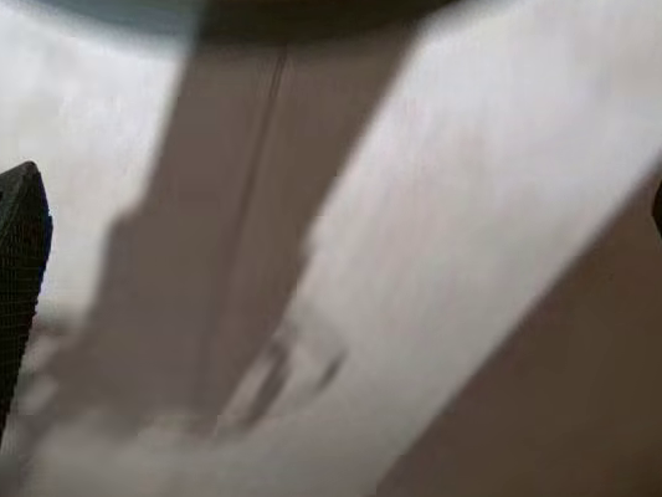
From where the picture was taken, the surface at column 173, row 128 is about 12.6 inches away.
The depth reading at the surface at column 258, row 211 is 14.4 inches.
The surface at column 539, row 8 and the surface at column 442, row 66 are 1.6 inches apart.
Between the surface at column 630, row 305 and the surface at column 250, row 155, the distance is 9.3 inches.
